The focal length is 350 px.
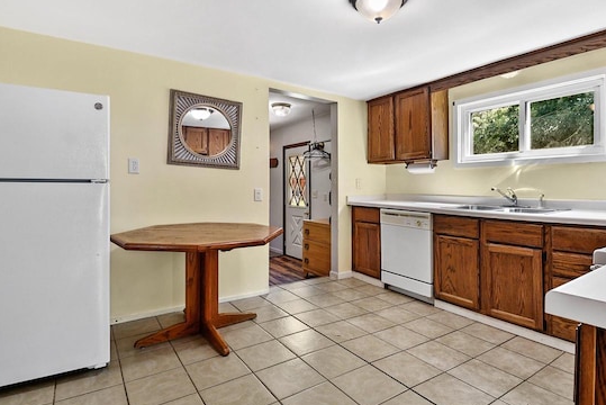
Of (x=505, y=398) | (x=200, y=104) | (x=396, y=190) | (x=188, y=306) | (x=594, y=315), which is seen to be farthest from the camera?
(x=396, y=190)

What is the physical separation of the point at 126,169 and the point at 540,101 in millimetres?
3499

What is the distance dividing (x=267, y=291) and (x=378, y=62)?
2357mm

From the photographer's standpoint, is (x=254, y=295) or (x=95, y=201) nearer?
(x=95, y=201)

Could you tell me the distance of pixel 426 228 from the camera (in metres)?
3.01

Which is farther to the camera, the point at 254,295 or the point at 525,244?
the point at 254,295

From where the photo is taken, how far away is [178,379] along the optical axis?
1.94m

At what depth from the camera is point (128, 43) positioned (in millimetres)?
2588

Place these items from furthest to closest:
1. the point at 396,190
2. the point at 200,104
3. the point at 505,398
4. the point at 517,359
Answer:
1. the point at 396,190
2. the point at 200,104
3. the point at 517,359
4. the point at 505,398

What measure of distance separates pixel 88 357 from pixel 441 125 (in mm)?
3429

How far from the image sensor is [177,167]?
9.71ft

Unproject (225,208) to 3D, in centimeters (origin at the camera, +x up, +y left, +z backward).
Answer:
(-5, 70, -320)

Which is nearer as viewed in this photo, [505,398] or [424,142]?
[505,398]

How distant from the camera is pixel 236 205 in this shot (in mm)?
3255

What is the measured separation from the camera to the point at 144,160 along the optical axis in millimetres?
2822

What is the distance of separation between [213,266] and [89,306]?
738 millimetres

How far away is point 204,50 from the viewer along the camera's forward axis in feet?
8.83

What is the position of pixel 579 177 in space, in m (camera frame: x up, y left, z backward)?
(0.20, -2.15, -2.57)

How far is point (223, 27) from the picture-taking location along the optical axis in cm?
231

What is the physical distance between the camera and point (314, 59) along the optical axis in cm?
284

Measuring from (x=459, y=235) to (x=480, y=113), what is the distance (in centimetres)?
139

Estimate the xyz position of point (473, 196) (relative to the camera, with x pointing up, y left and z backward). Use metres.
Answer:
(0.06, -1.67, -3.28)

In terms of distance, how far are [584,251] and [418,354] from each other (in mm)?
1198
